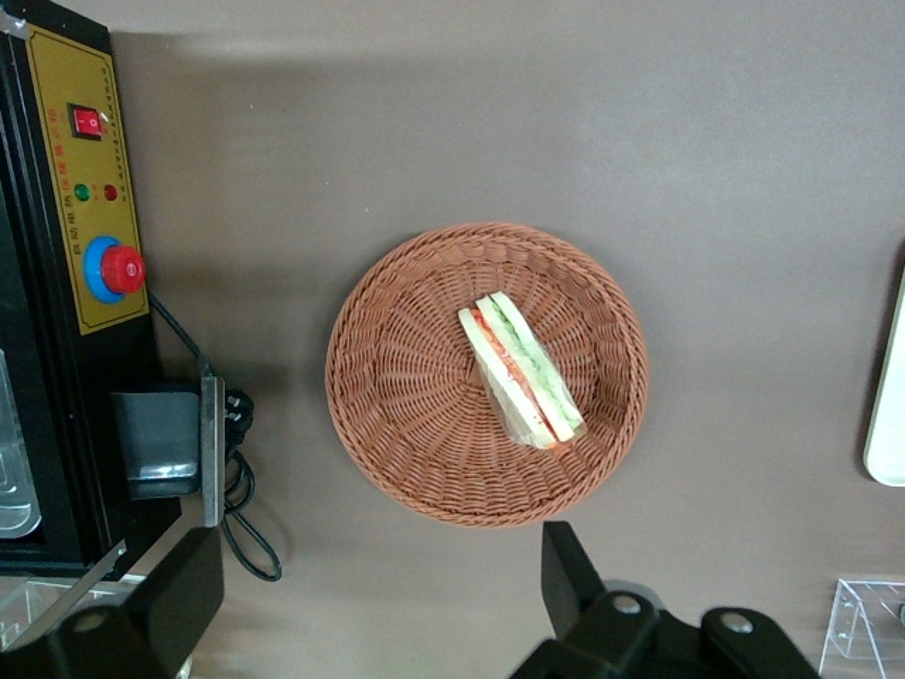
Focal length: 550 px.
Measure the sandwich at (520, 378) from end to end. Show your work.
Real size ≈ 14.7 cm
Endpoints: (479, 299), (556, 446)
Size in the image = √((556 − 479)² + (446 − 299)²) = 166 px
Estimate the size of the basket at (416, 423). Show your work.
Real size ≈ 29.0 cm
Endpoints: (325, 374), (646, 374)
Size in the image = 646 − 325 = 321 px
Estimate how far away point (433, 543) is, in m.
0.611
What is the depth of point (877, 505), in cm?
57.2
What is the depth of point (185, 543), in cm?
12.9
